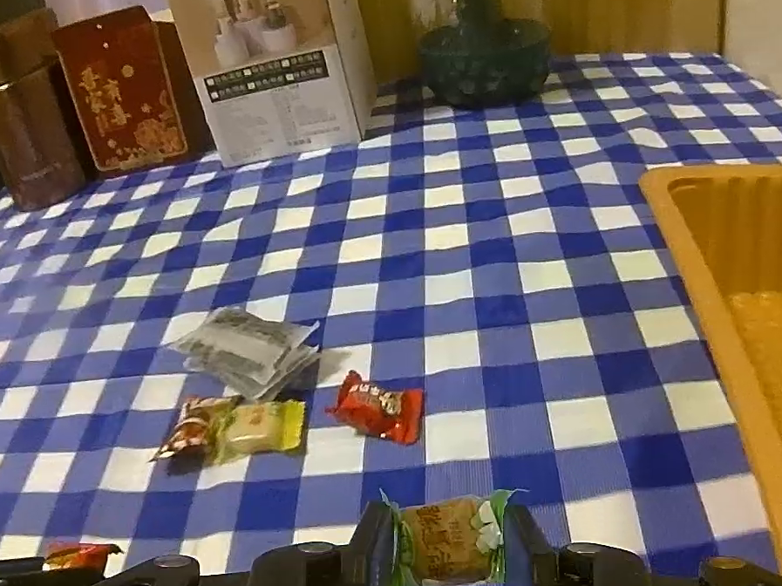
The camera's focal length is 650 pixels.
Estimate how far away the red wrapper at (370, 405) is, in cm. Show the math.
True span ≈ 4.0 cm
Opposite edges: (337, 396), (420, 419)
Span in the image = √((420 - 337)² + (419 - 396)²) = 86 px
Distance from the camera = focal length · true span / span in the image = 650 · 4.0 / 86 = 30.2 cm
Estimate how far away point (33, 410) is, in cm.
34.4
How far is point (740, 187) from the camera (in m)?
0.304
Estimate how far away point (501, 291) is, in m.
0.365
